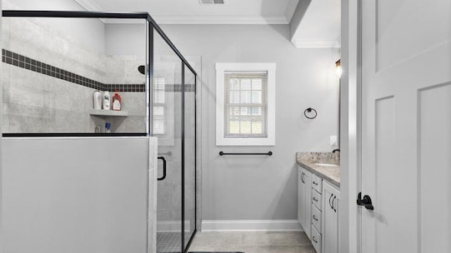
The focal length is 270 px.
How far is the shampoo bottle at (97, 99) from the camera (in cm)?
159.4
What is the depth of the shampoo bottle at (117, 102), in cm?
157.7
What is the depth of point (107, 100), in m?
1.562
